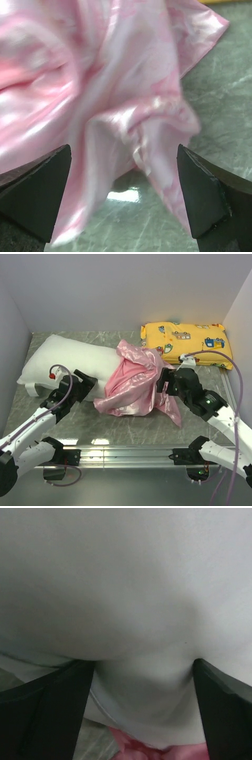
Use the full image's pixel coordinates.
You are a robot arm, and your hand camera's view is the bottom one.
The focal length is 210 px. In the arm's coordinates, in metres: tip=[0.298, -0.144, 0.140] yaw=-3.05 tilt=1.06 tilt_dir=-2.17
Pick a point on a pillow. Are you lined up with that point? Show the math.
Pillow: pixel (141, 587)
Going straight down, the gripper lands at: (142, 659)
Gap right in the picture ≈ -0.033 m
Gap up in the picture ≈ 0.048 m
Picture right, in the arm's axes = (cos(yaw), sin(yaw)) = (cos(-3.05), sin(-3.05)) = (-0.996, -0.091)
Picture up, in the arm's axes = (-sin(yaw), cos(yaw)) = (0.091, -0.996)
Move = gap right × picture right + gap up × picture up = -0.033 × (-0.996, -0.091) + 0.048 × (0.091, -0.996) = (0.037, -0.045) m
Target = tip + move = (0.298, -0.144) + (0.037, -0.045) = (0.335, -0.189) m
Length of the move = √(0.037² + (-0.045)²) = 0.058 m
Lined up (within 0.02 m)? 0.058 ≥ 0.02, so no
